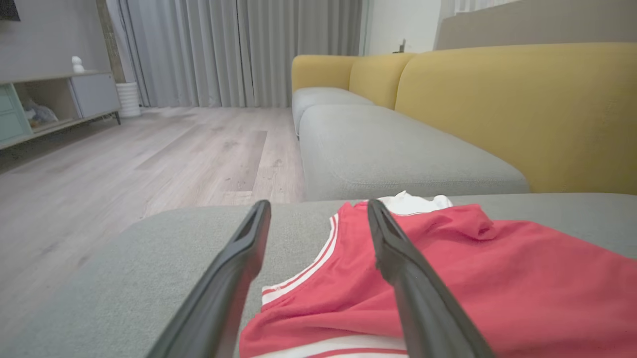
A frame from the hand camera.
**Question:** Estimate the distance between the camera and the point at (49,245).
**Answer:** 2.6 feet

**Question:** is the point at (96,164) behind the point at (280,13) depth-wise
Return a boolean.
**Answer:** false

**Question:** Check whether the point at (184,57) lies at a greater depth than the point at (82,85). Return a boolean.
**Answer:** true

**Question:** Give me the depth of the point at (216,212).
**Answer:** 1.3 feet

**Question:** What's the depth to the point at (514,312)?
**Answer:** 0.6 feet

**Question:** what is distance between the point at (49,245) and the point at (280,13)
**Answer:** 10.8 feet

